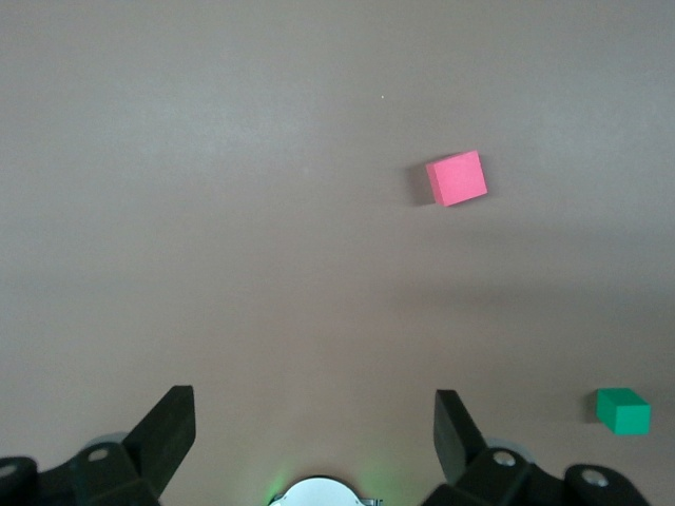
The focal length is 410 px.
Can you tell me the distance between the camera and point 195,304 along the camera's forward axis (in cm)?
65.6

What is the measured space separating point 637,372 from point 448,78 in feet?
1.806

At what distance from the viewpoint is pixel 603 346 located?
2.114 feet

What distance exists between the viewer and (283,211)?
61.9 cm

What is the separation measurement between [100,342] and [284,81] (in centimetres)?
51.5

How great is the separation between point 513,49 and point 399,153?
0.208 metres

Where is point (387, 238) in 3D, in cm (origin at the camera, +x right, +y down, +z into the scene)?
(7.1, -2.8, 62.1)

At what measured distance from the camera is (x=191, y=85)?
1.923 feet

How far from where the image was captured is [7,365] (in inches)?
27.23

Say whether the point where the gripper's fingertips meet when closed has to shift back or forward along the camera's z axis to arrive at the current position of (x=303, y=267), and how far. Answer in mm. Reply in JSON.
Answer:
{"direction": "forward", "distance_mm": 471}

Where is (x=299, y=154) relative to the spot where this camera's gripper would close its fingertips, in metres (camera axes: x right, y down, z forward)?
(-0.051, -0.214, 0.436)

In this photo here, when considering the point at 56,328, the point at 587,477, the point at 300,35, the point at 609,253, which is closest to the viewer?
the point at 587,477

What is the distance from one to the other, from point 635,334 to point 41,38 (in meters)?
0.994

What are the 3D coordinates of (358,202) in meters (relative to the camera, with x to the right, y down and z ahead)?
(0.026, -0.082, 0.612)

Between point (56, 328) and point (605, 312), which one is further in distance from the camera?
point (56, 328)

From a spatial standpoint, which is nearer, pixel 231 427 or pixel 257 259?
pixel 257 259

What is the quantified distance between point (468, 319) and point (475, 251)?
110 mm

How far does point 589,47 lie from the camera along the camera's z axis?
55.6 centimetres

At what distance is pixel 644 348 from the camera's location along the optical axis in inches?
25.29

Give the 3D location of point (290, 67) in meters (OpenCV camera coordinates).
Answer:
(-0.071, -0.268, 0.576)

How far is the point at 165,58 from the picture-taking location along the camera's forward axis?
580 mm

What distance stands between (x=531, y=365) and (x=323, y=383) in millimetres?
338

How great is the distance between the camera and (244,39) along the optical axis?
0.570 meters

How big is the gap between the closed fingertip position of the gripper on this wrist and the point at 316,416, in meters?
0.565

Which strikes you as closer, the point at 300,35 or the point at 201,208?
the point at 300,35

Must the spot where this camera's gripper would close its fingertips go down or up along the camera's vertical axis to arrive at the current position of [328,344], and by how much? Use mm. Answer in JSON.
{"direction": "down", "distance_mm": 78}

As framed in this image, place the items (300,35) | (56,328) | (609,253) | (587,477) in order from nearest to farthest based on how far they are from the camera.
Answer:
(587,477) → (300,35) → (609,253) → (56,328)
